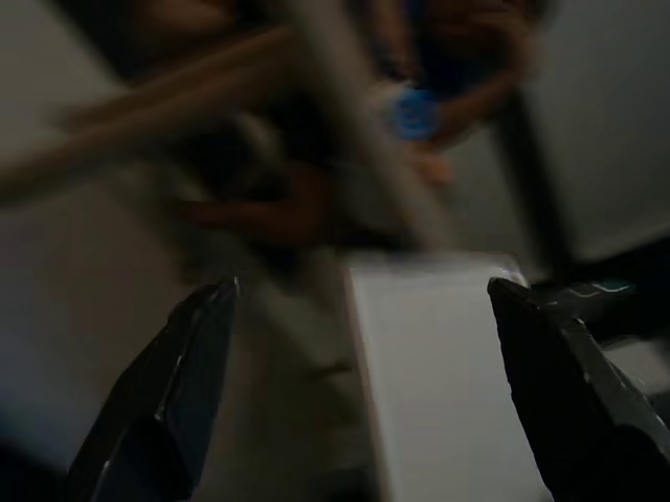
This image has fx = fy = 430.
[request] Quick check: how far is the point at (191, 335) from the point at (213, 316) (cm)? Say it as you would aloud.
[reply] One centimetre.
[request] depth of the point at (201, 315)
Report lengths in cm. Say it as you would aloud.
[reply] Nine centimetres.
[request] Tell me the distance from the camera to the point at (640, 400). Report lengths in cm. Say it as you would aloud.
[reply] Seven centimetres.
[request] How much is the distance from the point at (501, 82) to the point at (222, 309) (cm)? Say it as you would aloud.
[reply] Ninety-three centimetres.
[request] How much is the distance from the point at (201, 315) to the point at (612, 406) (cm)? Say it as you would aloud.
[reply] Eight centimetres.
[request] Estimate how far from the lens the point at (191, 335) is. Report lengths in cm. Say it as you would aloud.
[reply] Eight centimetres.
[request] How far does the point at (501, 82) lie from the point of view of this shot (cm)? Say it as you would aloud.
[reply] Eighty-eight centimetres.
